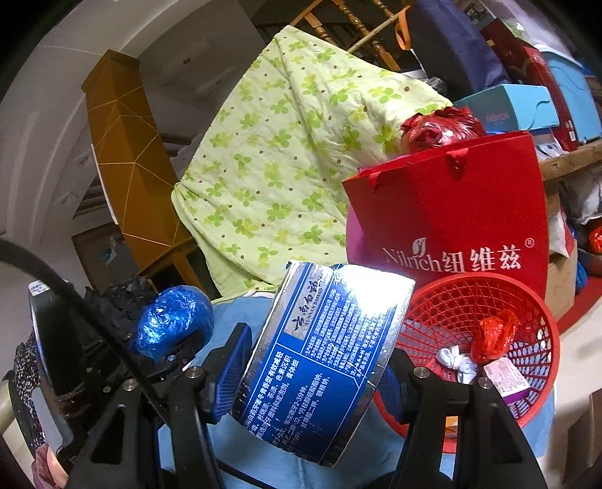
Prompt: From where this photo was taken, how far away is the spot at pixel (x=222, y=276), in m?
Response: 1.335 m.

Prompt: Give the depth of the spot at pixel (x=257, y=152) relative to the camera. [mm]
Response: 1103 mm.

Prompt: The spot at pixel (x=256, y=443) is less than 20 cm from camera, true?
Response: No.

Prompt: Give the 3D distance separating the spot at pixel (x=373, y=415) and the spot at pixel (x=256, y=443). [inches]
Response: 8.8 in.

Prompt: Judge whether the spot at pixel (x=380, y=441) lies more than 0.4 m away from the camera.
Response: No.

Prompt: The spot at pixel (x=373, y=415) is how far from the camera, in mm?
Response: 300 mm.

